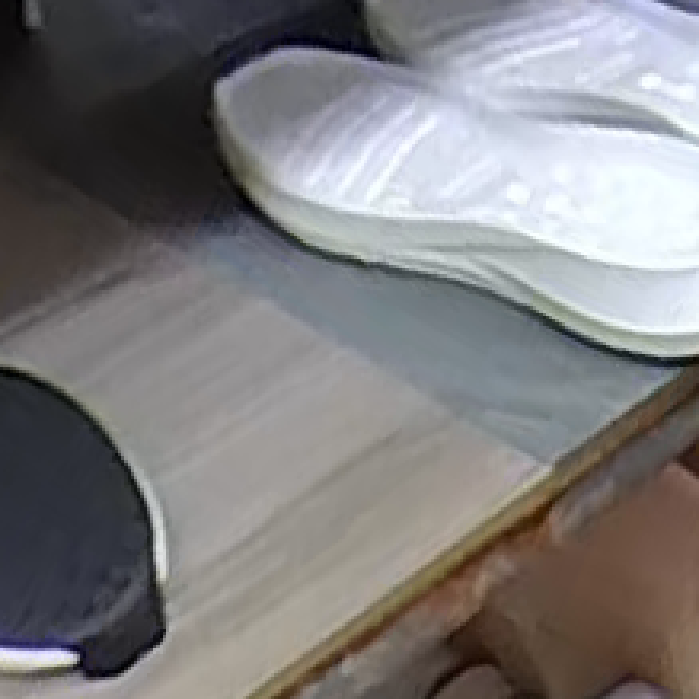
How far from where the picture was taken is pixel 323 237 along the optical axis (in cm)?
76.4

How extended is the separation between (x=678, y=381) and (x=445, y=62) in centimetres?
22.3

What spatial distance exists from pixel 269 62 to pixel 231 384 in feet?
0.65

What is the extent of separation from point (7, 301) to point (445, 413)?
0.22 m

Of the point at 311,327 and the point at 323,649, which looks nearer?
the point at 323,649

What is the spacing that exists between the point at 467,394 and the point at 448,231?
6.8 cm

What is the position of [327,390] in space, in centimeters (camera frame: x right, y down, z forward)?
(-0.8, 1.6, 69.4)

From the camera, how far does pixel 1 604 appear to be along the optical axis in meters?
0.58

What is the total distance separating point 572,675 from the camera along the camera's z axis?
134.6cm

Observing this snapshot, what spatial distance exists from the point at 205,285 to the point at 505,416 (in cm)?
15.3

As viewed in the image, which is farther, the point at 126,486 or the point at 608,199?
the point at 608,199

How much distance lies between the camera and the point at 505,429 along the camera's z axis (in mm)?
672

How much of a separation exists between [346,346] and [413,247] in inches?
1.96

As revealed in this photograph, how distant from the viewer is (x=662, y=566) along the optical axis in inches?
47.87

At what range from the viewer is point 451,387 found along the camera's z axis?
694 mm

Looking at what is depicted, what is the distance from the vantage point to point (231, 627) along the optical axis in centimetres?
60.0

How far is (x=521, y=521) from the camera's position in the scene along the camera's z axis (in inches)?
25.63

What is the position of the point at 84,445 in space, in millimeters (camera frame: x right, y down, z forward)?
(-89, 32, 619)

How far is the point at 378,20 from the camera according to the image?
2.849ft

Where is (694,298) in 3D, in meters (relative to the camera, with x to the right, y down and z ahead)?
(0.128, -0.019, 0.677)

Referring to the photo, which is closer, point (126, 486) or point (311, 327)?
point (126, 486)
